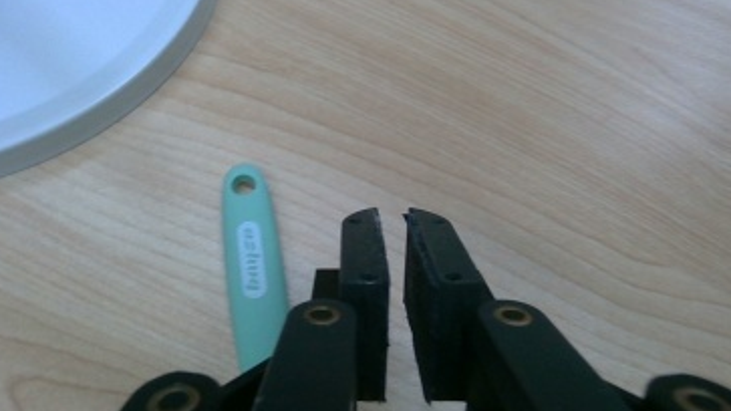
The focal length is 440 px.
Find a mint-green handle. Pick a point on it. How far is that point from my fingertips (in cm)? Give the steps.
Where the fingertips would meet: pixel (390, 242), depth: about 11.2 cm
Mint-green handle: pixel (250, 238), depth: about 13.7 cm
Forward = object depth - fingertip depth = 13.7 - 11.2 = 2.5 cm
Right of the fingertips: about -4.2 cm
Down from the fingertips: about 0.0 cm
Straight-line distance = sqrt(forward^2 + right^2 + down^2) = sqrt(2.5^2 + (-4.2)^2 + 0.0^2) = 4.9 cm
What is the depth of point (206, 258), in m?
0.141
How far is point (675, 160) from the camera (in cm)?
17.2
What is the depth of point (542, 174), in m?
0.164
